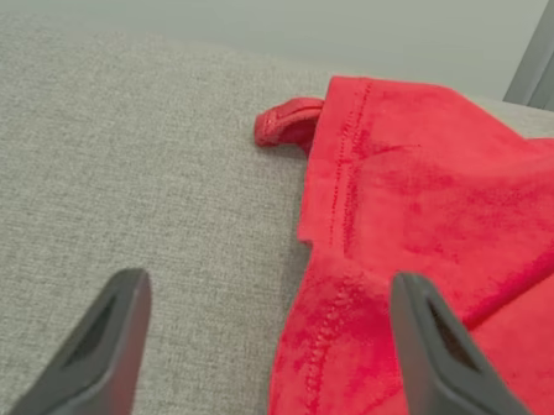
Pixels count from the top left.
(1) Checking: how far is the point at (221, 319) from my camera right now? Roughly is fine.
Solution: 8 inches
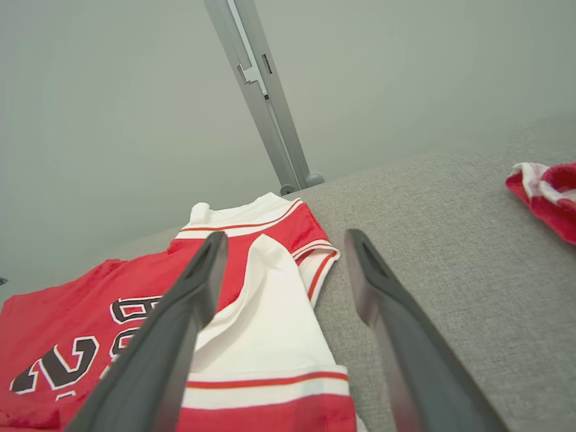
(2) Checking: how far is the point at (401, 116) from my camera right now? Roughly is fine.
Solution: 24 inches
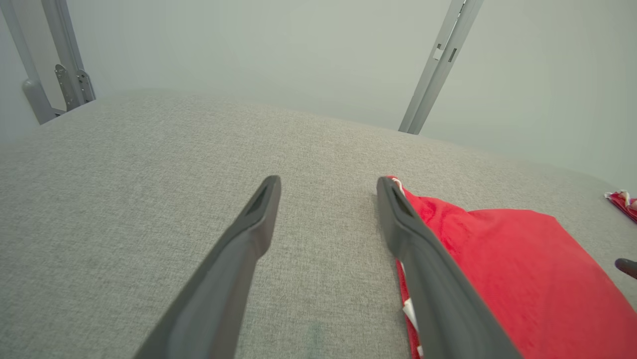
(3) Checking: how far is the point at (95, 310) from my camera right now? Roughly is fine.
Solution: 5 inches
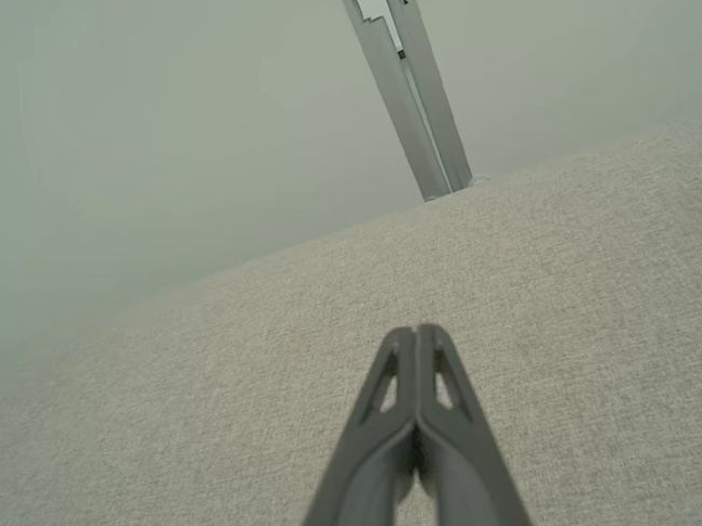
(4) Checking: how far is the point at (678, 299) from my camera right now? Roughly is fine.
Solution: 9 inches
